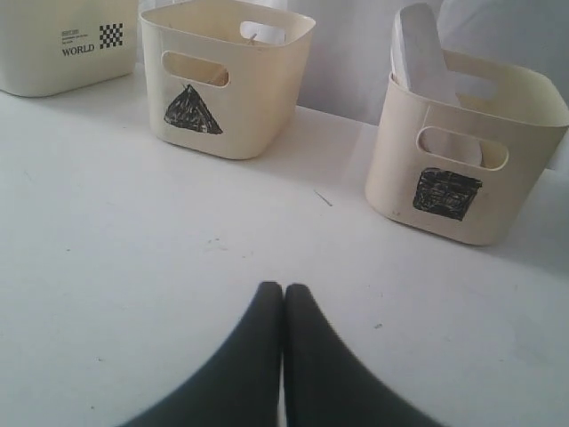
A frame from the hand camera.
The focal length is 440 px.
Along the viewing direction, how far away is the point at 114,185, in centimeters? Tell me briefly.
The point at 114,185 is at a depth of 48.9 cm.
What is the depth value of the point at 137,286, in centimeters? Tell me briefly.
From where the picture was taken, the point at 137,286 is about 35.9 cm away.
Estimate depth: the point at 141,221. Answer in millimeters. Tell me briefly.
From where the picture was taken, the point at 141,221 is about 436 mm away.
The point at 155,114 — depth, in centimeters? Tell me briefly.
The point at 155,114 appears at a camera distance of 57.5 cm.
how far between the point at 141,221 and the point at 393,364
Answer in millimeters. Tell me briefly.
The point at 393,364 lies at a distance from the point at 141,221 of about 266 mm.
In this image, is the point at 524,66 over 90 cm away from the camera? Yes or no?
no
